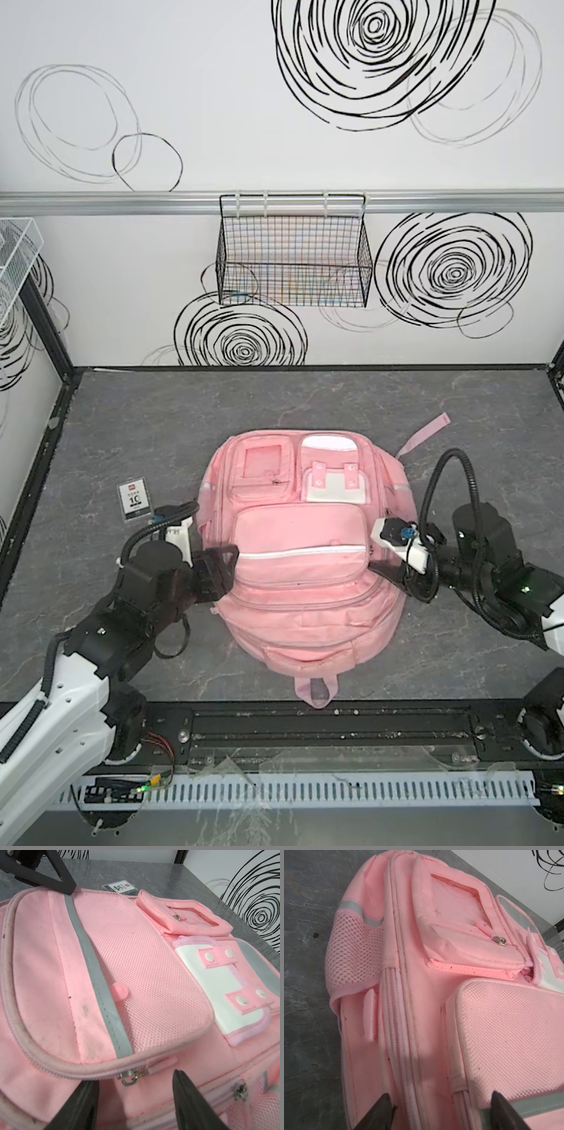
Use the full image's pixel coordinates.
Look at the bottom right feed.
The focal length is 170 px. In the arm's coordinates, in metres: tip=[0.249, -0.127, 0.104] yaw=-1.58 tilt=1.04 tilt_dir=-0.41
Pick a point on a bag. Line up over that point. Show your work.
Bag: at (463, 1005)
Spot straight below the gripper: (440, 1101)
Gap right in the picture ≈ 0.013 m
Gap up in the picture ≈ 0.054 m
Picture right, in the arm's axes = (cos(yaw), sin(yaw)) = (cos(-1.58), sin(-1.58)) = (-0.009, -1.000)
Picture up, in the arm's axes = (-sin(yaw), cos(yaw)) = (1.000, -0.009)
Move = gap right * picture right + gap up * picture up = 0.013 * (-0.009, -1.000) + 0.054 * (1.000, -0.009) = (0.054, -0.013) m
Target = tip + move = (0.249, -0.127) + (0.054, -0.013) = (0.303, -0.140) m
Length of the move = sqrt(0.054^2 + (-0.013)^2) = 0.056 m
Lined up before the move (within 0.02 m)? 0.056 >= 0.02, so no
